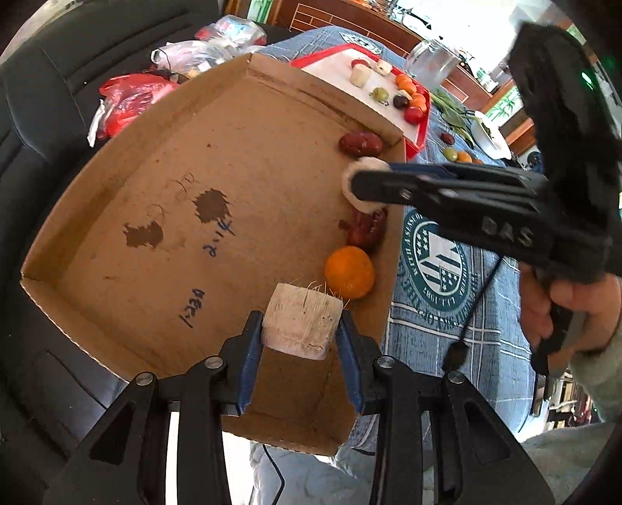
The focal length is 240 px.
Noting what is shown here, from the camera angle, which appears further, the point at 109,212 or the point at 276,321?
the point at 109,212

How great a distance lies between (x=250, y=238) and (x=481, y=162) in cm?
46.7

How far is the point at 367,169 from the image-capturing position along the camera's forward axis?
13.8cm

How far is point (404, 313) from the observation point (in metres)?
0.188

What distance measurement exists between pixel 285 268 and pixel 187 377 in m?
0.104

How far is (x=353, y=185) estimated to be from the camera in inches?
5.36

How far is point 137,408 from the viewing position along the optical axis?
0.159 feet

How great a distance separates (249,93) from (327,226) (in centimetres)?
17.5

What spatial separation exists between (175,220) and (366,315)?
0.141 m

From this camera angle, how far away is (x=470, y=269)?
247 mm

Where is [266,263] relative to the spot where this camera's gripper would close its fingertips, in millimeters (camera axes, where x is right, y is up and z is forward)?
(-21, 30, 25)

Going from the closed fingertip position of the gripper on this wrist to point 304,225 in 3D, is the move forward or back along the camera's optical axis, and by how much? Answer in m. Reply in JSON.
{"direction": "forward", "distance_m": 0.046}

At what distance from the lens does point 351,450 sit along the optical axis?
5.36 inches

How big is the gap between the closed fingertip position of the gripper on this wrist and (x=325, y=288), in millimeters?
40

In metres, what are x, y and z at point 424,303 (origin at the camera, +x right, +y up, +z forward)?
(0.119, -0.046, 0.203)

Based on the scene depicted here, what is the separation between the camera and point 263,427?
0.096 meters

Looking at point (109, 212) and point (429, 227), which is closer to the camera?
point (109, 212)

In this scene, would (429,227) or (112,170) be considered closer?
(112,170)

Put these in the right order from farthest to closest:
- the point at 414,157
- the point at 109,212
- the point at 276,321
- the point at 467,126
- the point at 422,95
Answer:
the point at 467,126, the point at 422,95, the point at 414,157, the point at 109,212, the point at 276,321

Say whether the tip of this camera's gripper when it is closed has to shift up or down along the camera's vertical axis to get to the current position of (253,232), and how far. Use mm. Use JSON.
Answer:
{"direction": "up", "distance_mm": 50}

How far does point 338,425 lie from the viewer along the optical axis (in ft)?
0.361

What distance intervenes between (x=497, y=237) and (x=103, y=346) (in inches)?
6.88

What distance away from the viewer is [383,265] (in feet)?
0.537

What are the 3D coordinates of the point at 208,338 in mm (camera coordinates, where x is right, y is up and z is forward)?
(-53, -49, 127)

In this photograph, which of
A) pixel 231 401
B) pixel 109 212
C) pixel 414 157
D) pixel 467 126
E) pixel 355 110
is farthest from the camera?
pixel 467 126

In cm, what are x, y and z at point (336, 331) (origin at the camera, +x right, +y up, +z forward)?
(1.7, -3.4, 10.3)

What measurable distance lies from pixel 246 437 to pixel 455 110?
66.5 cm
